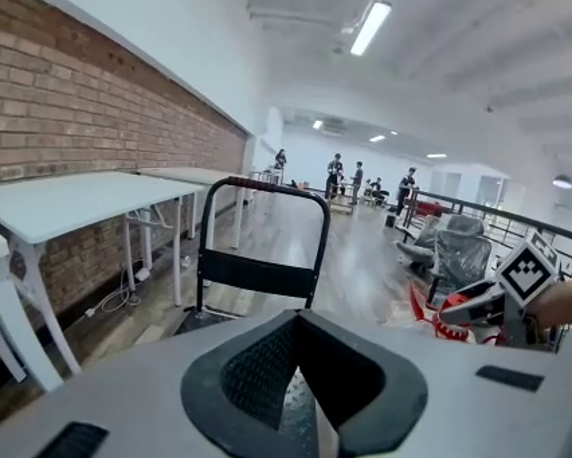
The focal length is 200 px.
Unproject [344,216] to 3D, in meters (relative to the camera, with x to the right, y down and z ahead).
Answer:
(1.325, -0.268, 4.475)

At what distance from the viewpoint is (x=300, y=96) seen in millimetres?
3381

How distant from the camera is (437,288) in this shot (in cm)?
138.9

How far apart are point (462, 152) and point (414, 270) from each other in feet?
10.513

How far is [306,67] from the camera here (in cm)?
320.1

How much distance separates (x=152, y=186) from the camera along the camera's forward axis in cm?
77.2

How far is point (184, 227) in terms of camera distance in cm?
195.6

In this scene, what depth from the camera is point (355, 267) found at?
2.092 metres

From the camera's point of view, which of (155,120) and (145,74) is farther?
(155,120)

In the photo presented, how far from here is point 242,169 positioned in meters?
3.808

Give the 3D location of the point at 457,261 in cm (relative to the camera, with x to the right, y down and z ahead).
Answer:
(139.8, 28.7, 135.9)

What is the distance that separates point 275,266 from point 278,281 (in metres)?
0.067

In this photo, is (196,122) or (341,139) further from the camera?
(341,139)

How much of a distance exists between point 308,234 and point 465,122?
4.173 m

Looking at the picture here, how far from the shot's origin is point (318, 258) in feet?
2.636

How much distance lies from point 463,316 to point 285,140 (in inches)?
212.40

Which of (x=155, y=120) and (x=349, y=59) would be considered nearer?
(x=155, y=120)

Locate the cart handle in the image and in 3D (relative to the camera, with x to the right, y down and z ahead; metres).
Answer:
[262,186], at (-0.093, -0.168, 0.778)
